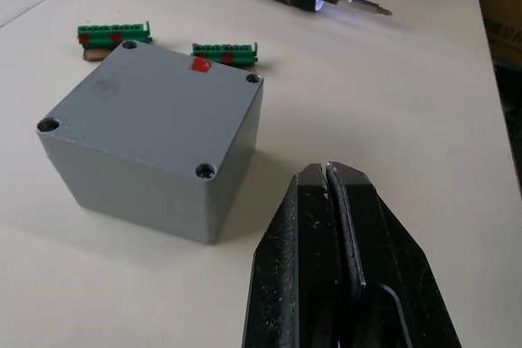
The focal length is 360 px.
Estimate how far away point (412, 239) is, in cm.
6.7
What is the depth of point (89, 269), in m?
0.160
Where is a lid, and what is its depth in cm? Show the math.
Position in the image: (149, 108)
Opposite edges: (80, 83), (238, 131)
Size in the image = √((238 − 80)² + (131 − 83)²) = 165 px
Actual size ≈ 7.6 cm
Depth = focal length × actual size / size in the image = 360 × 7.6 / 165 = 16.6 cm
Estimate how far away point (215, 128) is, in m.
0.154
